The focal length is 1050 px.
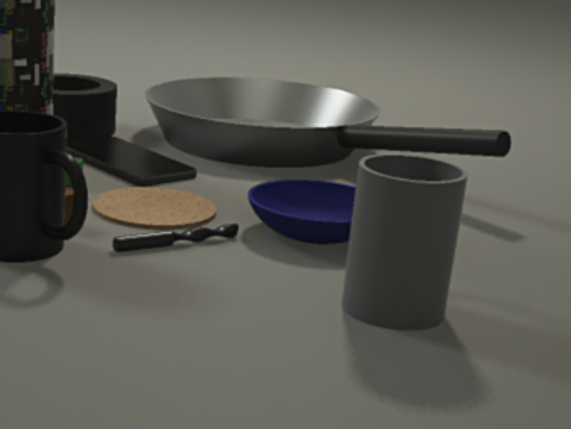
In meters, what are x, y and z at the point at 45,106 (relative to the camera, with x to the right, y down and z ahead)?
(-0.216, -0.098, 0.936)

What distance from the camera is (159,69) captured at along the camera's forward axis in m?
1.46

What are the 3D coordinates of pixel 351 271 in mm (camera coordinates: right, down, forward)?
(41, 36, 677)

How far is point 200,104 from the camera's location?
1.17m

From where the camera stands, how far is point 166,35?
176.1 centimetres

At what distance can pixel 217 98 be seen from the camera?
1180mm

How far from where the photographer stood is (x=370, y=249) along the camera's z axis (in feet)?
2.16

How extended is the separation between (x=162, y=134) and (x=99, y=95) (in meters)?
0.09

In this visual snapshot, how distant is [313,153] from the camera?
1013mm

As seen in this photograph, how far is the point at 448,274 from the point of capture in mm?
674

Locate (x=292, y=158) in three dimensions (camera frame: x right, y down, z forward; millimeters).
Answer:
(6, -53, 1008)

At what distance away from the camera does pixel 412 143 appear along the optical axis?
3.106 feet

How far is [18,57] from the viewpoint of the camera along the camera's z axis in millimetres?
900
